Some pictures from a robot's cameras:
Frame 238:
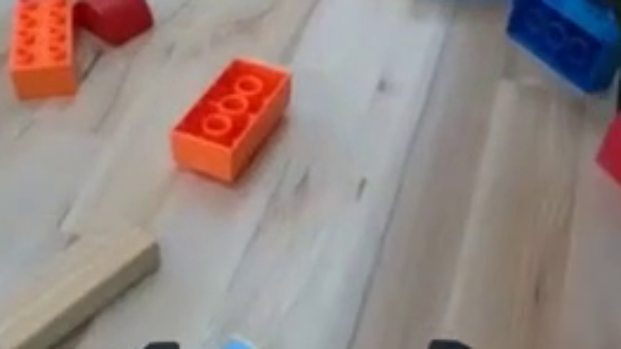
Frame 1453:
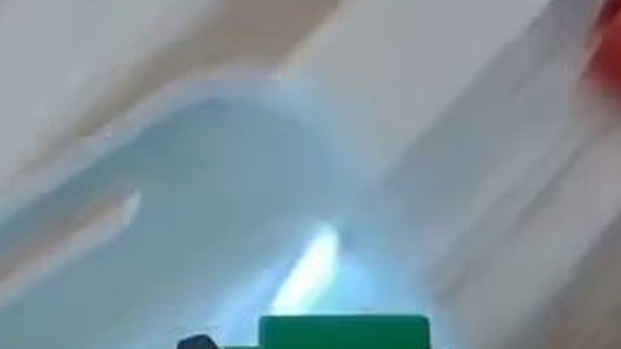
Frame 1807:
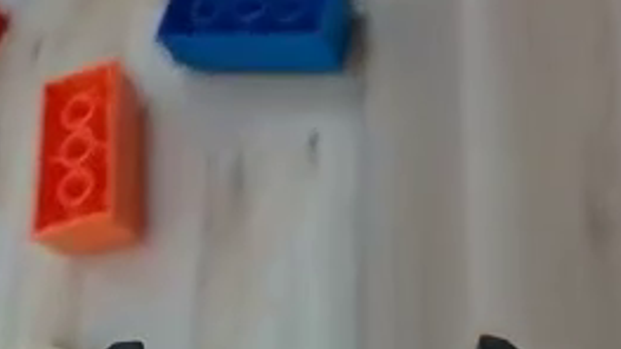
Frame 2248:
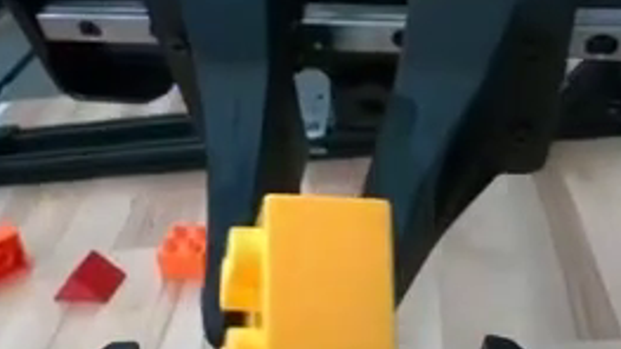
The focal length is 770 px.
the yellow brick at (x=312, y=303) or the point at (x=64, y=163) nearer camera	the yellow brick at (x=312, y=303)
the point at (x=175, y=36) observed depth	170 millimetres
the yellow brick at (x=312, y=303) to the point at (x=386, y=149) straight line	43 millimetres
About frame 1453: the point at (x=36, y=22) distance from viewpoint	242 millimetres
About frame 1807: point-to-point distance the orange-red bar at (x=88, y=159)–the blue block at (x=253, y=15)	75 millimetres
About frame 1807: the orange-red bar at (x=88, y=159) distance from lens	258 millimetres
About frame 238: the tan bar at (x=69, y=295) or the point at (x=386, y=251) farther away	the point at (x=386, y=251)
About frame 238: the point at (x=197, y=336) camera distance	293 millimetres
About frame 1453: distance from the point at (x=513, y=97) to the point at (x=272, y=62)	69 millimetres
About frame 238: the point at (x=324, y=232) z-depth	338 millimetres
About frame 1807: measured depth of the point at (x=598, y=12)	252 millimetres
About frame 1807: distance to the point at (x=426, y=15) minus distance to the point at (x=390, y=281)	42 millimetres
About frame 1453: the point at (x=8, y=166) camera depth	230 millimetres
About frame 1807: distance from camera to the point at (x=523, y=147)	238 millimetres
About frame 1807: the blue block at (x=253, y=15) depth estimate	266 millimetres
